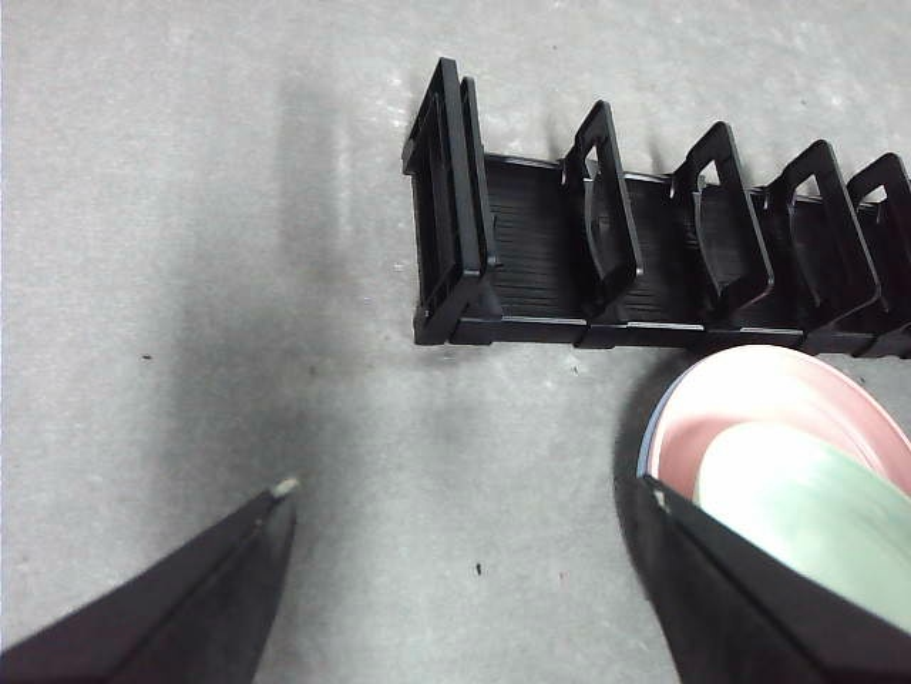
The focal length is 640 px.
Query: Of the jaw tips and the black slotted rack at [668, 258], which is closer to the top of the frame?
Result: the black slotted rack at [668, 258]
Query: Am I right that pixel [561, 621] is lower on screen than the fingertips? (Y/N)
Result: Y
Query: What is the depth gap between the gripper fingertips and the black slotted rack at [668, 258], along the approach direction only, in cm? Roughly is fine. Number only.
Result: 29
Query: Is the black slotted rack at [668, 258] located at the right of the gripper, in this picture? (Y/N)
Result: Y
